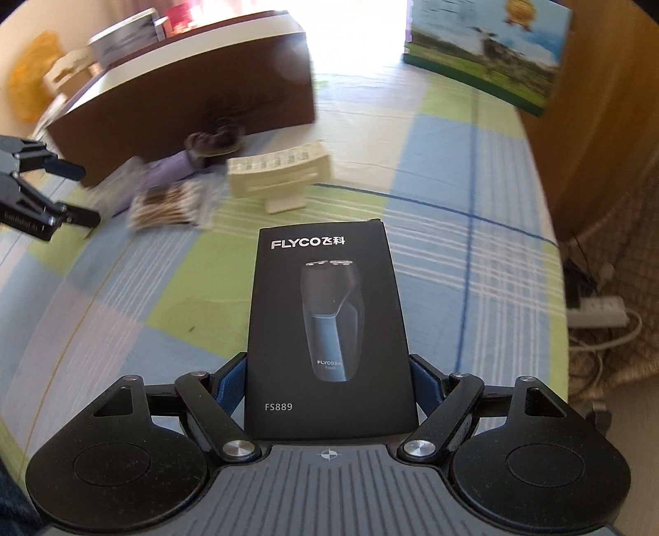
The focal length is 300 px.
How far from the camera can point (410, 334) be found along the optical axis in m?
0.195

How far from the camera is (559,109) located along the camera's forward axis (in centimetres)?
46.1

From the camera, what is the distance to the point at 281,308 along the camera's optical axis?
0.135 m

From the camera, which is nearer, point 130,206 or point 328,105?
point 130,206

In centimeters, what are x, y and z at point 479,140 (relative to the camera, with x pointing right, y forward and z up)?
(17.8, 30.5, 17.1)

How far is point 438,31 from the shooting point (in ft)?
1.149

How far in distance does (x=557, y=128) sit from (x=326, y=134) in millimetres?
594

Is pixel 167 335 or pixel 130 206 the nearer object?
pixel 167 335

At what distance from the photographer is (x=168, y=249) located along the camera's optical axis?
245 millimetres

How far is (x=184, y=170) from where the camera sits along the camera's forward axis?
11.21 inches

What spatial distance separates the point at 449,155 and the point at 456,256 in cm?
13.5

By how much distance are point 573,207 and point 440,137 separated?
0.602 m

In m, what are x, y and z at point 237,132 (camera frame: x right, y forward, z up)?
(-0.096, 0.286, 0.161)

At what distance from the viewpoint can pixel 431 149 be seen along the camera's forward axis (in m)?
0.295

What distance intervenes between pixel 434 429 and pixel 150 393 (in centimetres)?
7.9

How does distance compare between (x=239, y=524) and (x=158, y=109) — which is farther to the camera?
(x=158, y=109)

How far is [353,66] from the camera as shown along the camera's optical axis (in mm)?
435

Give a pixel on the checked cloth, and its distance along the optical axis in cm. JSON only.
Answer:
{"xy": [453, 248], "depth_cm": 22.9}
